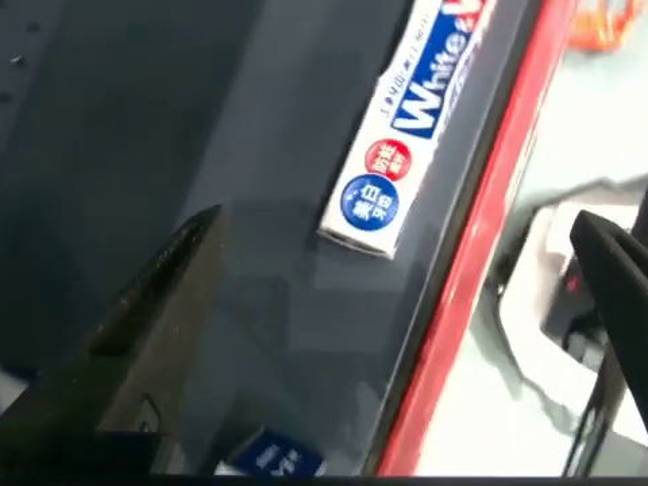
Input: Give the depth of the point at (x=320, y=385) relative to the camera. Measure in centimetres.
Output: 26.1
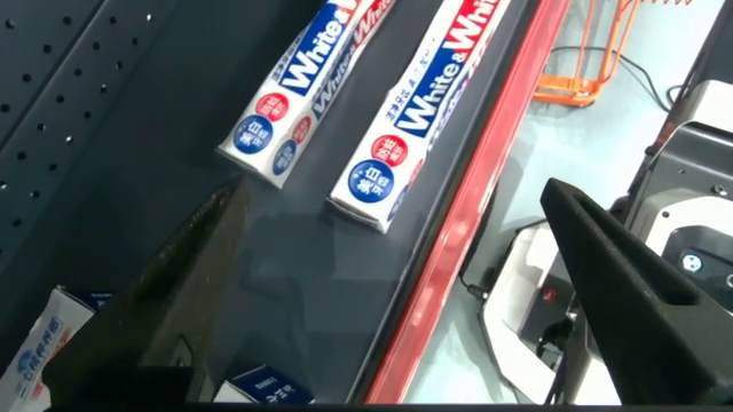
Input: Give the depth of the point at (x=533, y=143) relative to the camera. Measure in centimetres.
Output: 109.3
